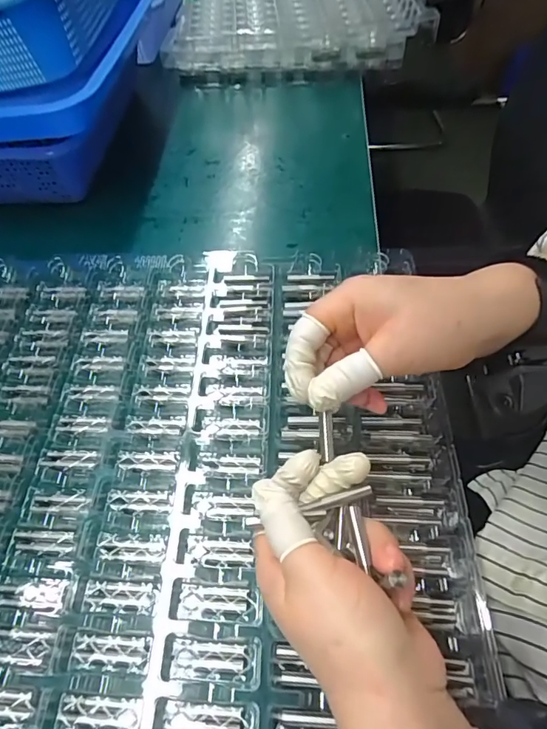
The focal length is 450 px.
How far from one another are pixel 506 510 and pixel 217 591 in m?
0.264

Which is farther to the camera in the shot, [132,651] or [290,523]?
[132,651]

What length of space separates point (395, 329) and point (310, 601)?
14.1 centimetres

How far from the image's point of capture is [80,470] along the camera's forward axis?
0.318m

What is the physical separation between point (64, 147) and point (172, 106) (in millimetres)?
307

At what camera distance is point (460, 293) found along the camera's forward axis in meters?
0.250

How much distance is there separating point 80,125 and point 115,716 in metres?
0.481

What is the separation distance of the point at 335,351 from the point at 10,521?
25.2 centimetres

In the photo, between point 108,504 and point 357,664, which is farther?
point 108,504

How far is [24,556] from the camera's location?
28.3 centimetres

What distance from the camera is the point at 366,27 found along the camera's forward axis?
0.639 meters

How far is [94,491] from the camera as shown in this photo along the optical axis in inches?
12.12

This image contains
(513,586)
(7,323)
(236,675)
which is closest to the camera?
(236,675)

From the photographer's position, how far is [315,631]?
7.31 inches

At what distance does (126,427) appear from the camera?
339 millimetres

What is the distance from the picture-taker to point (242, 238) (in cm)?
48.4

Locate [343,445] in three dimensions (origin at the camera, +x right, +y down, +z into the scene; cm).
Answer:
(5.0, 6.2, 33.3)

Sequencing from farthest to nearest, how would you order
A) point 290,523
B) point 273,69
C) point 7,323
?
point 273,69 > point 7,323 > point 290,523

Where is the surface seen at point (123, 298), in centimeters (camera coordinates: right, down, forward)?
(-14.6, -6.1, 42.2)

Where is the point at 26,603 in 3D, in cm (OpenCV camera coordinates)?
(-15.7, 15.2, 26.6)

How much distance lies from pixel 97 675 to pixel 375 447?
0.227 m

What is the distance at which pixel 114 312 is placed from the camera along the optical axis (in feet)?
1.352

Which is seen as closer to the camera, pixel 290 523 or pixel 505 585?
pixel 290 523
